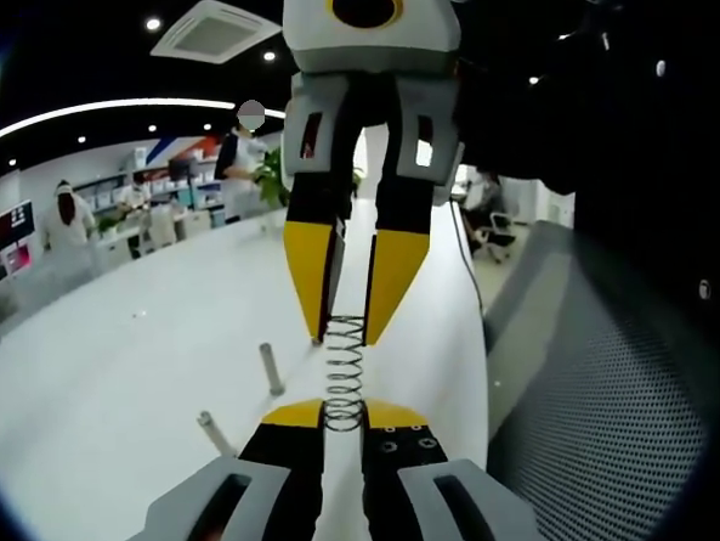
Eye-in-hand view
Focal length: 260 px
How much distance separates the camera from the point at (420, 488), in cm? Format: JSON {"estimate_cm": 4.4}
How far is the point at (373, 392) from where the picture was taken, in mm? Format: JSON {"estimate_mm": 233}
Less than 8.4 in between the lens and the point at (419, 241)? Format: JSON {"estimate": true}
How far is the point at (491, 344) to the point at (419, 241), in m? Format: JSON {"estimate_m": 0.303}
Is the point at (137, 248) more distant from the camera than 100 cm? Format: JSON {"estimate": true}
